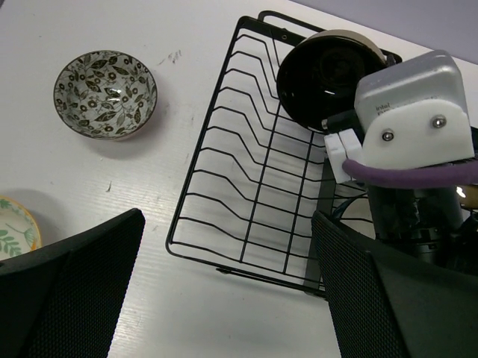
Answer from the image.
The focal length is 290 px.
<question>I need the width of the grey flowery bowl at (105,95). Measure in m.</question>
<answer>0.117 m.</answer>
<question>How far into the scene is the rack, counting from the camera (m)?</question>
<answer>0.420 m.</answer>
